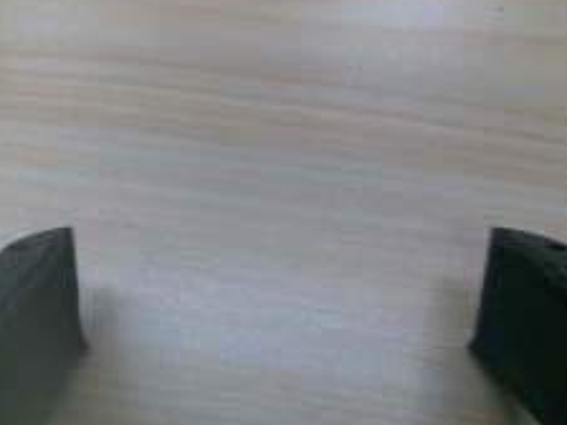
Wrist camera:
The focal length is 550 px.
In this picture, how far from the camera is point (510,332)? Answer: 8.6 centimeters
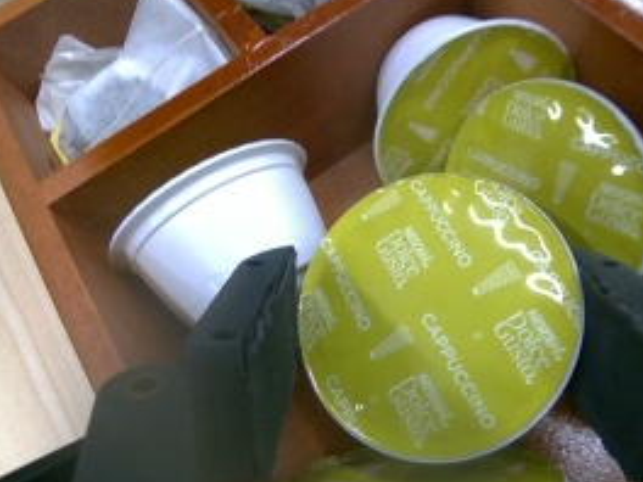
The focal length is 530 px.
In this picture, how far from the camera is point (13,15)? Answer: 15.3 centimeters
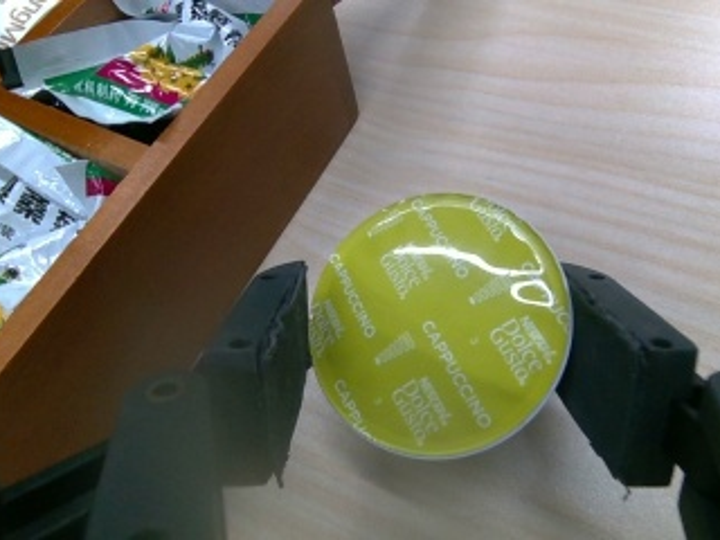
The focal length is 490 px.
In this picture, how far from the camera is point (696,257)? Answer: 12.8 centimeters
